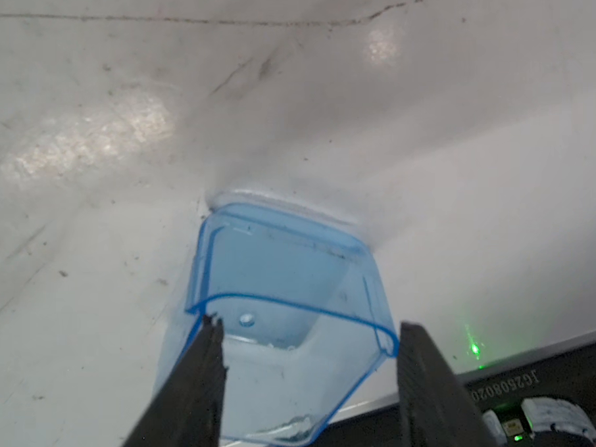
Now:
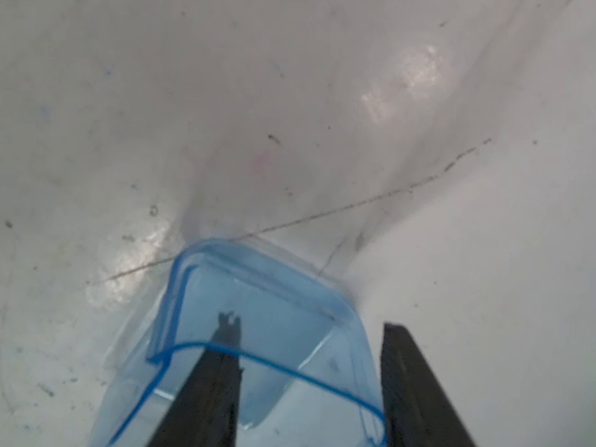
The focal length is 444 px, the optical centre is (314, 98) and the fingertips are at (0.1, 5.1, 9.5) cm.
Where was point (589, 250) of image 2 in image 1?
[481, 156]
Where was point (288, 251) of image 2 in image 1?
[187, 53]
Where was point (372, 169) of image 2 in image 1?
out of view
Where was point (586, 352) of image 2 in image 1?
[451, 263]
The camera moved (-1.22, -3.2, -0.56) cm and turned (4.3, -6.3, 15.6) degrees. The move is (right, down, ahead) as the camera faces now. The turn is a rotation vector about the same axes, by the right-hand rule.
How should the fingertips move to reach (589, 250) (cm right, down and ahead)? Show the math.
Same point in image 1: (481, 156)
Lens distortion: small
Without the rotation = (481, 156) rotated by (-4.3, 6.3, -15.6) degrees = (556, 137)
Shift in y = 137 − 250 = -113 px
Pixels from centre = 137 − 98 = 39 px
Depth = (focal length × move down − pixels from centre × move ahead) / shift = (444 × (-3.2) − 39 × (-0.56)) / (-113) = (-1420.8 − (-21.84)) / (-113) = -1398.96 / (-113) = 12.4 cm
Right of the camera ≈ 7.7 cm
Down from the camera ≈ 4.0 cm
Offset = (right, down, depth) − fingertips = (7.7, 4.0, 12.4) − (0.1, 5.1, 9.5) = (7.6, -1.1, 2.9) cm
Would closing now pinch that exact spot? no
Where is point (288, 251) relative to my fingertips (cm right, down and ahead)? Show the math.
Same point in image 1: (187, 53)
Lens distortion: small, but non-square pixels can throw off triangulation
Depth by eye ≈ 11.3 cm
Right of the camera ≈ -0.7 cm
Down from the camera ≈ 3.6 cm
Offset = (right, down, depth) − fingertips = (-0.7, 3.6, 11.3) − (0.1, 5.1, 9.5) = (-0.8, -1.5, 1.8) cm
Would closing now pinch that exact spot? no
